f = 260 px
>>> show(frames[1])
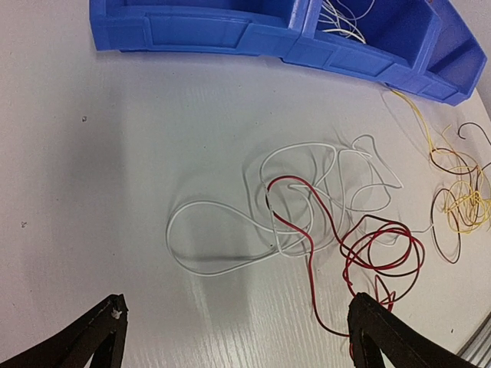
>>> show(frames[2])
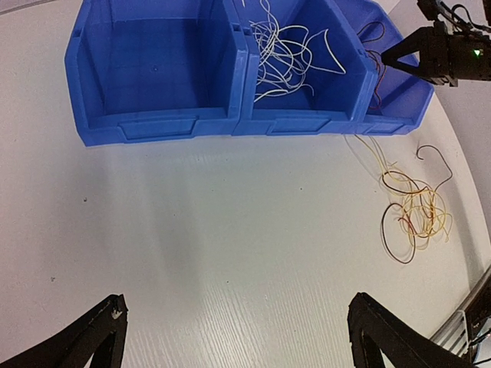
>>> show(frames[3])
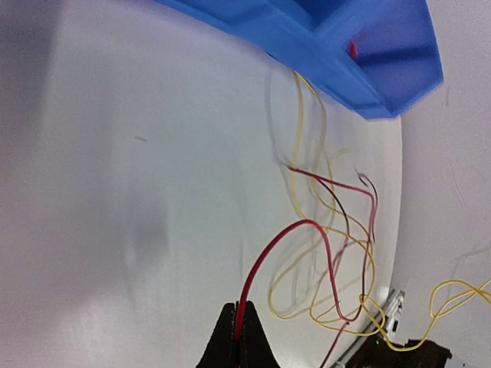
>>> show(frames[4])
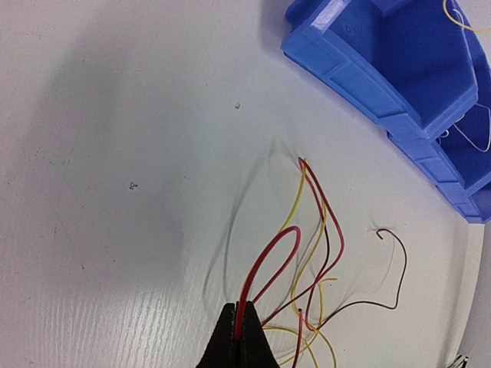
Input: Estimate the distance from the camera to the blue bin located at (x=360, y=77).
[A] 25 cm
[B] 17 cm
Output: B
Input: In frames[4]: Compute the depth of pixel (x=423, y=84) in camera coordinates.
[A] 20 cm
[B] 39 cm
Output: A
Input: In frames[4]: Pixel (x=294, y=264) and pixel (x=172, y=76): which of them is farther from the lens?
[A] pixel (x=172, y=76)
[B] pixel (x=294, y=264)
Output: B
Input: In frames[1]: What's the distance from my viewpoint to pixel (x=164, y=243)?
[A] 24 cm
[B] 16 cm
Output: B
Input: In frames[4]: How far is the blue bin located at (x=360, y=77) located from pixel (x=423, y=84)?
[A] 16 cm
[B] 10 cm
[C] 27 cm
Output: B
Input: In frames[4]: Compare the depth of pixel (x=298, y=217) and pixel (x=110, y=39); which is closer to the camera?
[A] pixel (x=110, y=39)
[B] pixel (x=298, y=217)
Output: A
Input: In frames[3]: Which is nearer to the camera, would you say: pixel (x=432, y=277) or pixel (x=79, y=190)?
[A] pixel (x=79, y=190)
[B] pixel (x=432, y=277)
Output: A
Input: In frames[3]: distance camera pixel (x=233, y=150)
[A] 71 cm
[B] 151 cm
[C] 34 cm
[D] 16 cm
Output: D
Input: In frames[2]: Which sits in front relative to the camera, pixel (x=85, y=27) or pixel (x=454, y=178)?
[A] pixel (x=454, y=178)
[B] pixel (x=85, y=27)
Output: B
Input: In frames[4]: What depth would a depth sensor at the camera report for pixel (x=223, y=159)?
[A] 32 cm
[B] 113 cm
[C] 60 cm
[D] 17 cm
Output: D
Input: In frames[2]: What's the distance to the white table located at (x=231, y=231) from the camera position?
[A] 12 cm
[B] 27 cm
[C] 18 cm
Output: B
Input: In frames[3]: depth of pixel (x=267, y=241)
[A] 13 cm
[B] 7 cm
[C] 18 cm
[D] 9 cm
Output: C
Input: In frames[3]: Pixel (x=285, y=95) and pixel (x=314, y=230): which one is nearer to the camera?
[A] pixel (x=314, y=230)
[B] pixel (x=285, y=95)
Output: B
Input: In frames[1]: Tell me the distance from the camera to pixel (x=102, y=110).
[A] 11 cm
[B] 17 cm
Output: B
